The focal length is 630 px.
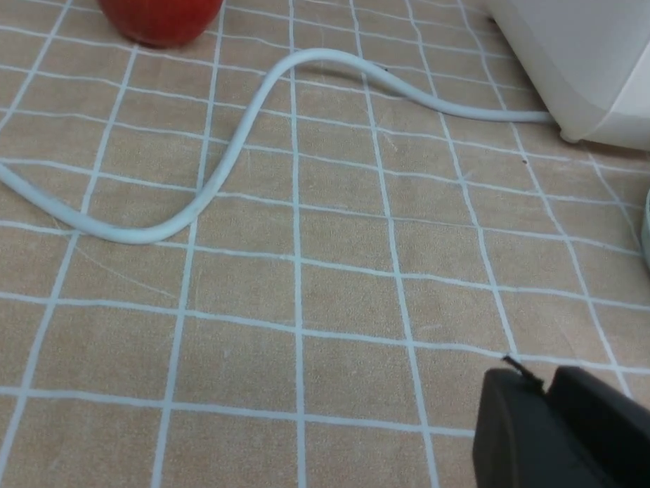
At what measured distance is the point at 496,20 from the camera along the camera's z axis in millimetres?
505

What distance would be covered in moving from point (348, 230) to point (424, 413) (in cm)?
10.0

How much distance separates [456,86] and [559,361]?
0.225 m

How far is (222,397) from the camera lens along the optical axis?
0.226m

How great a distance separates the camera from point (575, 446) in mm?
89

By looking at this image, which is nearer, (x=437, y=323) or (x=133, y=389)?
(x=133, y=389)

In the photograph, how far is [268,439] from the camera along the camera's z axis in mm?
220

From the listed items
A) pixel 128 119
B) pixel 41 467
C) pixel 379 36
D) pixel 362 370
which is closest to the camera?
pixel 41 467

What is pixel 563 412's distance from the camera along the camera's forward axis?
106 mm

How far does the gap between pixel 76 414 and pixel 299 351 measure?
0.085 metres

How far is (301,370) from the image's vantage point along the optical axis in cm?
24.3

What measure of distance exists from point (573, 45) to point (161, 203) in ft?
0.891

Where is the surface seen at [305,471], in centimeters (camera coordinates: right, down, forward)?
(-0.7, 7.7, 21.5)

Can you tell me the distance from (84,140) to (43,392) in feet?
0.453

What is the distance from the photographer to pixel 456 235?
12.93 inches

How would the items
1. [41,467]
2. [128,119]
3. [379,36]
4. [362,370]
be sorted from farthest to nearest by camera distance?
[379,36] > [128,119] > [362,370] > [41,467]

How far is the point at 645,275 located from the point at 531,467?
0.989 ft

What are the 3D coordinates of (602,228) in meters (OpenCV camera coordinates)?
(0.155, -0.008, 0.366)

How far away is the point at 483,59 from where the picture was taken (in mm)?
488

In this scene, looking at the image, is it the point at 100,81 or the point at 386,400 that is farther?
the point at 100,81

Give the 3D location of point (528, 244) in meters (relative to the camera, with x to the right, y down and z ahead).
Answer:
(0.107, 0.000, 0.340)

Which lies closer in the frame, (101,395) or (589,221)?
(101,395)

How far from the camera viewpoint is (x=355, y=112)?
38.8 cm
